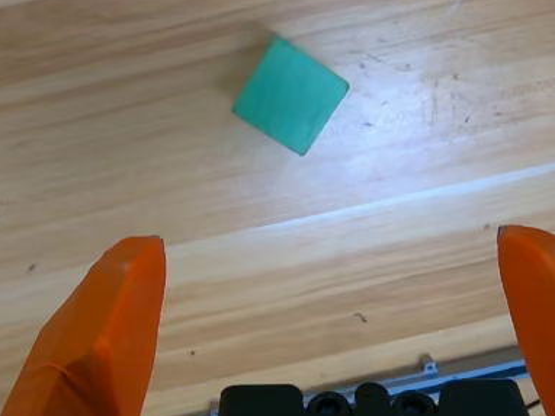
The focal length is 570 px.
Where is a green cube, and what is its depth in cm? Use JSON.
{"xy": [292, 93], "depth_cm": 26.0}
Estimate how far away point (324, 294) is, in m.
0.339
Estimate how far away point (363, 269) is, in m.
0.336
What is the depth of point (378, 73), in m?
0.300
